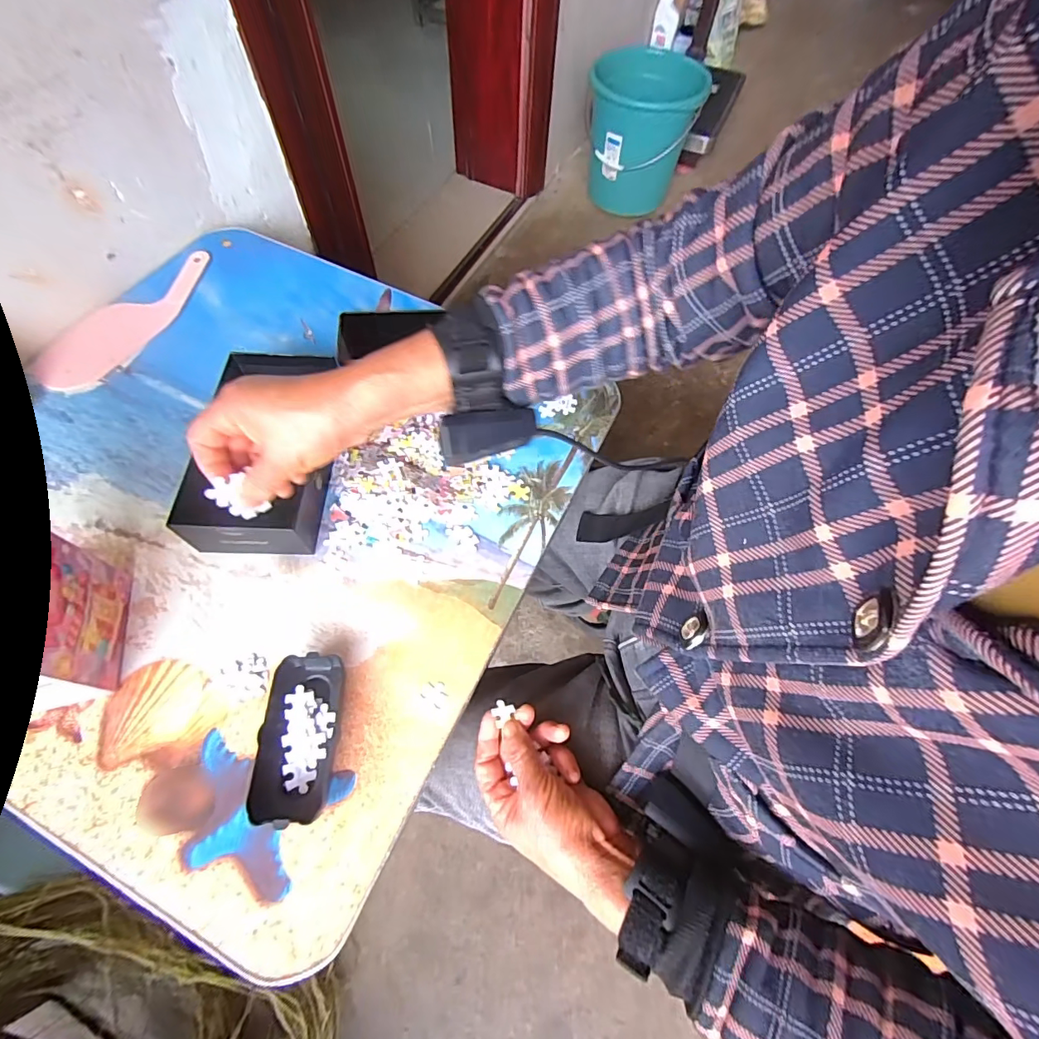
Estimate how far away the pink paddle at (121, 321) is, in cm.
54.9
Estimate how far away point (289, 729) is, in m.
0.342
